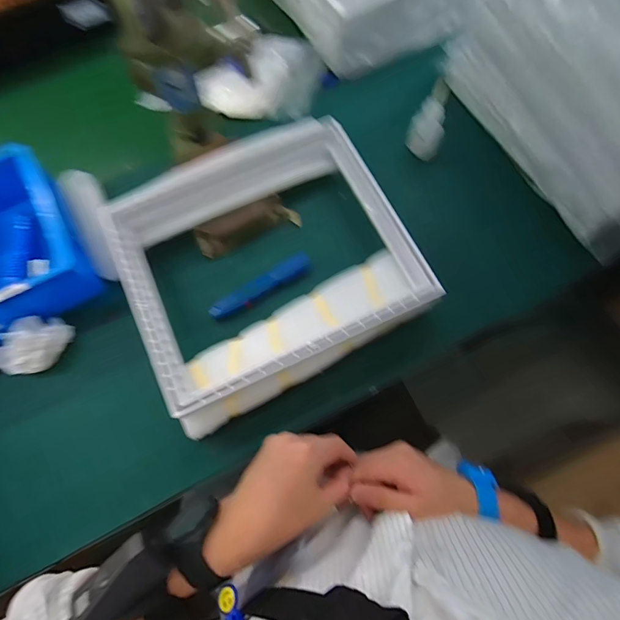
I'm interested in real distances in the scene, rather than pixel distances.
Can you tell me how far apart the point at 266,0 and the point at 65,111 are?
39.5 cm

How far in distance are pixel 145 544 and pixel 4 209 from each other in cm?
44.9

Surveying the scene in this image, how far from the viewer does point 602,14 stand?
336mm

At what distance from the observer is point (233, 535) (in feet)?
0.986

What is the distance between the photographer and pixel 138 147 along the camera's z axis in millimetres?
754

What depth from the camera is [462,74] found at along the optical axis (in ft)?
1.749

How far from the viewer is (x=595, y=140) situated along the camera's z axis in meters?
0.396

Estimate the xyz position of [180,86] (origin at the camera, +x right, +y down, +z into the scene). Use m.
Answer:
(-0.119, -0.206, 0.347)

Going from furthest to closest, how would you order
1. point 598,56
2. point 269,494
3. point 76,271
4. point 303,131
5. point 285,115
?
point 285,115 → point 303,131 → point 76,271 → point 598,56 → point 269,494

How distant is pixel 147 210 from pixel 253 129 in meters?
0.200

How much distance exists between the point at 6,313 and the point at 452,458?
0.664m

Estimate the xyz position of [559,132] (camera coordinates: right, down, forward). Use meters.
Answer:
(0.289, -0.206, 0.436)

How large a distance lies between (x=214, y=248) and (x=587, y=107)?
1.474 ft

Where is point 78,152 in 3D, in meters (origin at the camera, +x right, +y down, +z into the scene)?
(-0.430, -0.292, 0.699)

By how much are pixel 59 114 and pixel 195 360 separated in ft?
1.802

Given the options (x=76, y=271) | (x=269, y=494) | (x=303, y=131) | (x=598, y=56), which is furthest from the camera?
(x=303, y=131)

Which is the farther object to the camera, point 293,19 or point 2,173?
point 293,19

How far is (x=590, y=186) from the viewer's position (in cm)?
43.1

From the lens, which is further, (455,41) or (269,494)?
(455,41)

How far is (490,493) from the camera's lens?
0.367 m

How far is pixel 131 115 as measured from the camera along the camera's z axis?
72.6cm

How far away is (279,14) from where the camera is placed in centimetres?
60.0

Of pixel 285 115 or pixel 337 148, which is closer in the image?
pixel 337 148
